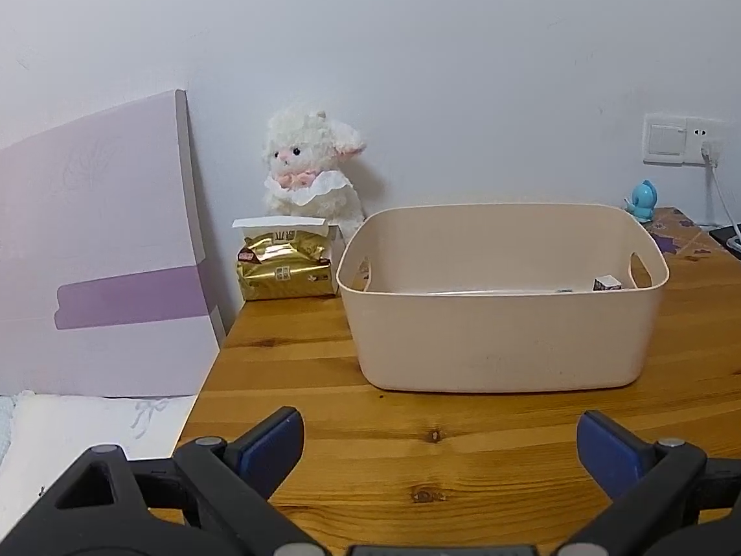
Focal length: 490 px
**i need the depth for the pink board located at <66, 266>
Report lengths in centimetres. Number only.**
69.5

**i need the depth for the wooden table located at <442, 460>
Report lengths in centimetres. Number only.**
37.9

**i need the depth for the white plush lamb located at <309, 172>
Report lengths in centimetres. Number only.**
65.6

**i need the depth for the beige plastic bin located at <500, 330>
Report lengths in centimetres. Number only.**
38.7

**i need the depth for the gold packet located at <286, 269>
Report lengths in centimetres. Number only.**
60.0

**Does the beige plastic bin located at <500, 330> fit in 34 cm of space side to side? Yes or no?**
yes

